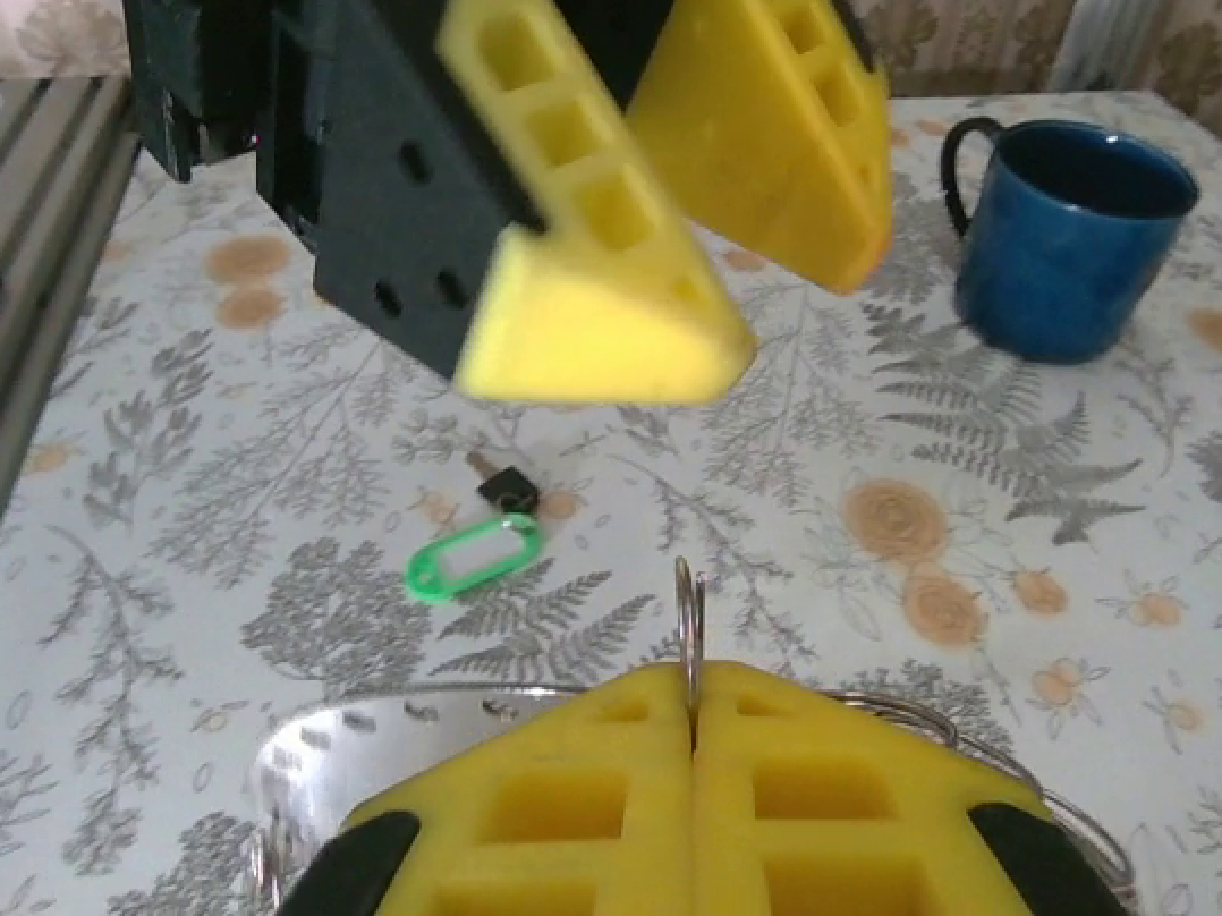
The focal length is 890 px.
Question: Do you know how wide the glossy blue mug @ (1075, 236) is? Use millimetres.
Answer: Roughly 91 mm.

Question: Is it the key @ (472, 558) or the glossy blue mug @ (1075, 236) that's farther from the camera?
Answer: The glossy blue mug lies farther out.

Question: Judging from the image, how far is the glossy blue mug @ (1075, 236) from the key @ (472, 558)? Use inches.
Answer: Approximately 11 in.

